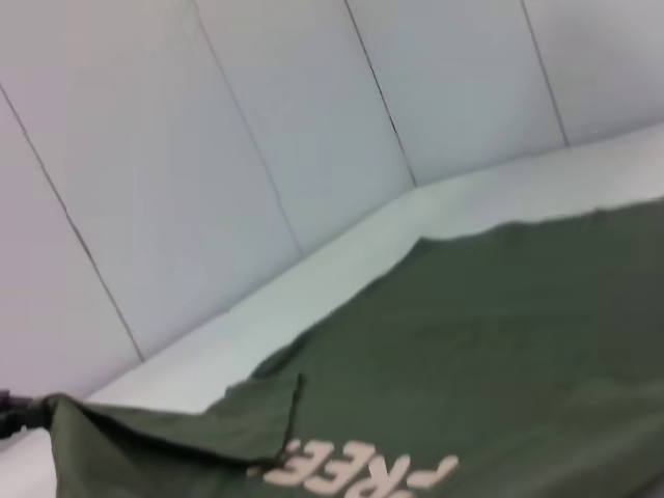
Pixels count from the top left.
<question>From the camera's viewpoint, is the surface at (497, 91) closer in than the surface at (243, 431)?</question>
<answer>No.</answer>
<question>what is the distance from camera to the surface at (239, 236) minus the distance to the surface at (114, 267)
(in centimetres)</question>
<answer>15.1 cm.</answer>
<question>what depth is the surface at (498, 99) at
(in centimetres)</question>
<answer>121.3 cm.</answer>
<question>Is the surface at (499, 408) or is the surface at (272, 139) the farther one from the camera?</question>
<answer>The surface at (272, 139).</answer>
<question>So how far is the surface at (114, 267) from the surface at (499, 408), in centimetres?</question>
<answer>69.5 cm.</answer>
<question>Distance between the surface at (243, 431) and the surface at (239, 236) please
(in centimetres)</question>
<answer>58.9 cm.</answer>
